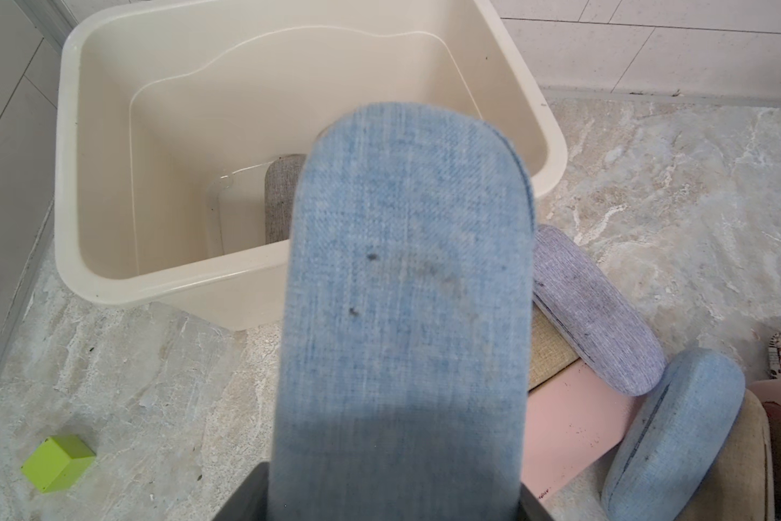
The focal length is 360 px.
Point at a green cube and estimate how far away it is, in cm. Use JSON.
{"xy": [59, 460], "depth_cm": 29.6}
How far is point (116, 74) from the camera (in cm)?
28.6
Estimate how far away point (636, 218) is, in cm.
41.9
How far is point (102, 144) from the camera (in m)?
0.25
